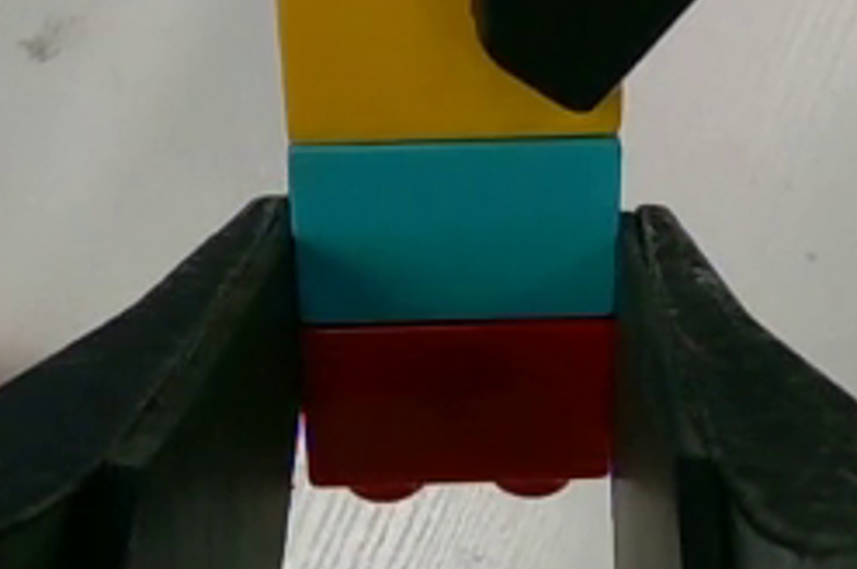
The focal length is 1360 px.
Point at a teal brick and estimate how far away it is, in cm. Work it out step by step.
Location: (414, 234)
Opposite edges: (297, 234), (616, 226)
Span in the image = √((616 - 297)² + (234 - 226)²) = 319 px
Actual span ≈ 3.0 cm
Distance = focal length × actual span / span in the image = 1360 × 3.0 / 319 = 12.8 cm
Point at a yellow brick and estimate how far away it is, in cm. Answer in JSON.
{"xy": [383, 64], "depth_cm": 12.4}
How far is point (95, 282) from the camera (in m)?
0.403
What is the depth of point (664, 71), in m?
0.381
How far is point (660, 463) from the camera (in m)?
0.083
